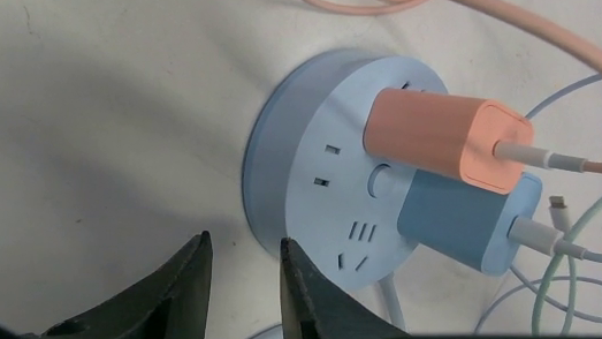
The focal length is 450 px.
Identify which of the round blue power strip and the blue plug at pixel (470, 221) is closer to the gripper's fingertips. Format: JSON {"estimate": "round blue power strip"}
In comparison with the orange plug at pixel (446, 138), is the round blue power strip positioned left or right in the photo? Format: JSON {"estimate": "left"}
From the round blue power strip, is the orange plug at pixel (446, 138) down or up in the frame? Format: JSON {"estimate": "up"}
